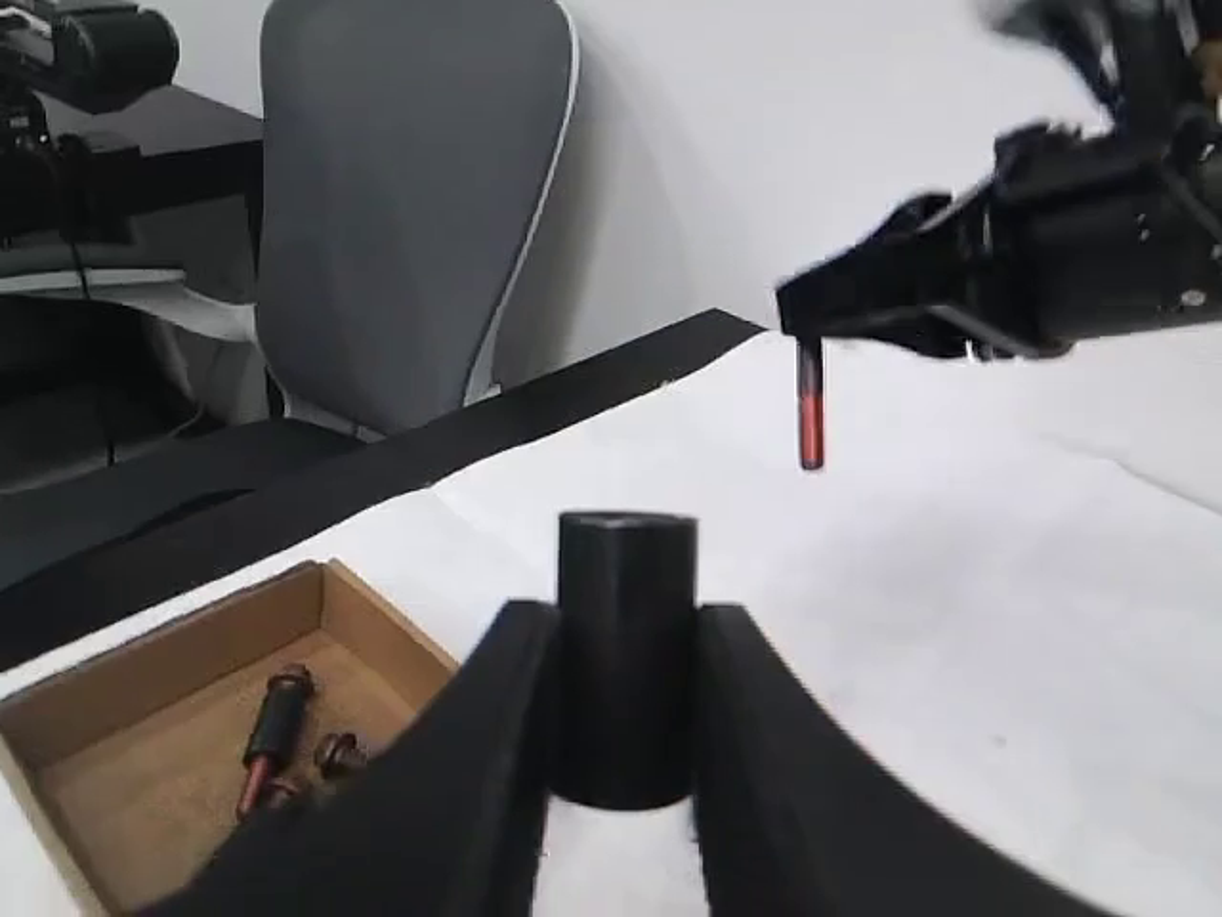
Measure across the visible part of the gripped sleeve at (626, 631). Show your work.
True span ≈ 3.4 cm
Edge pixels: (620, 811), (630, 513)
Span in the image = sqrt((630 - 620)^2 + (811 - 513)^2) = 298 px
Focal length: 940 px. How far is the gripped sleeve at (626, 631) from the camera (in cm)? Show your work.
Distance = focal length * true span / span in the image = 940 * 3.4 / 298 = 10.7 cm
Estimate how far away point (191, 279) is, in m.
1.197
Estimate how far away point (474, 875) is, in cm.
6.2
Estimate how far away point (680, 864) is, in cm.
37.1
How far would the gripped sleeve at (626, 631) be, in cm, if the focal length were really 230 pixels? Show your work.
Distance = focal length * true span / span in the image = 230 * 3.4 / 298 = 2.6 cm
